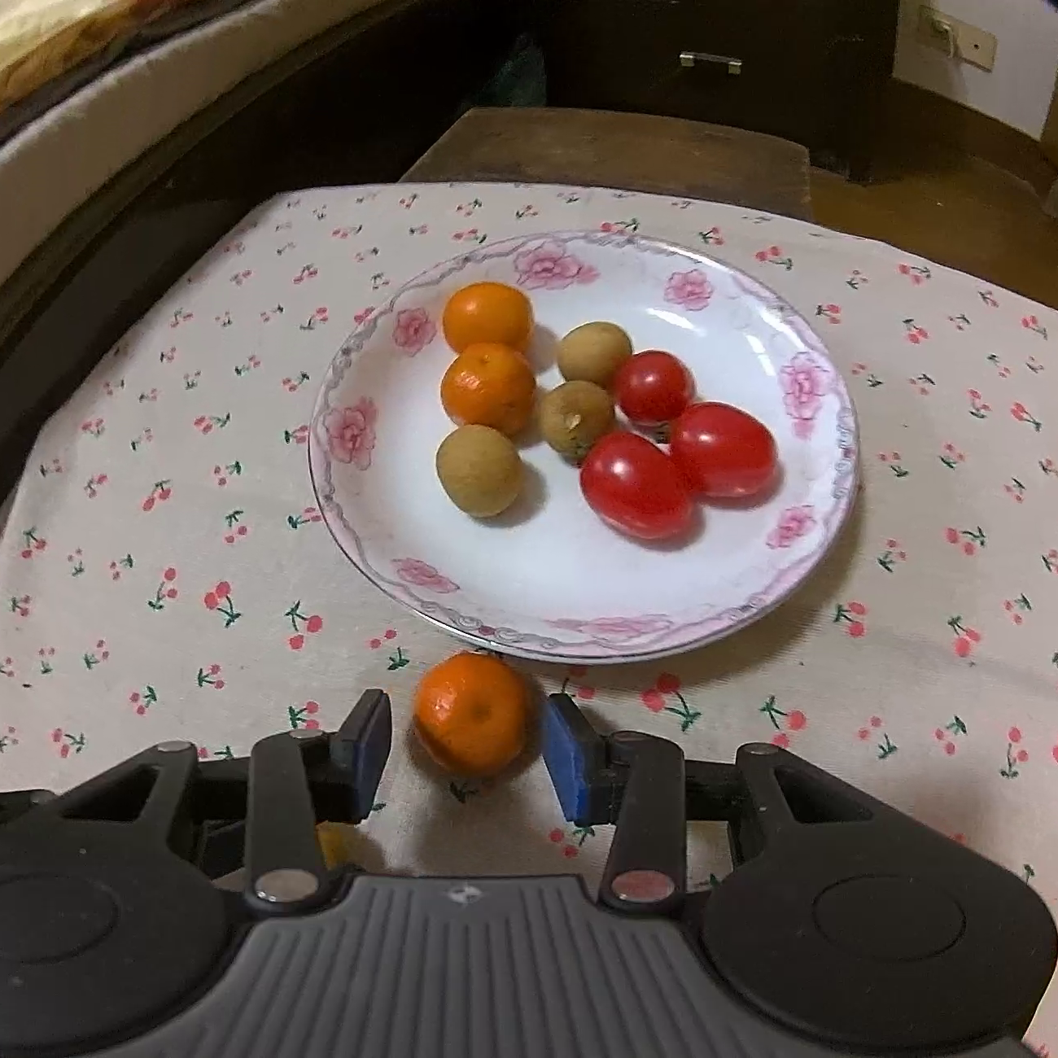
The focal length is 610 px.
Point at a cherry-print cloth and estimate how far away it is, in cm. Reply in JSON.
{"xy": [157, 585], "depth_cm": 22.3}
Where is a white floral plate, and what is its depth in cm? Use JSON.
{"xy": [541, 582], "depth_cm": 18.9}
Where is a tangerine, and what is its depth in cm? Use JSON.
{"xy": [469, 706], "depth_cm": 15.9}
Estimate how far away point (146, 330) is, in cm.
30.6
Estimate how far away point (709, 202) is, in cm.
27.1
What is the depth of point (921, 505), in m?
0.18
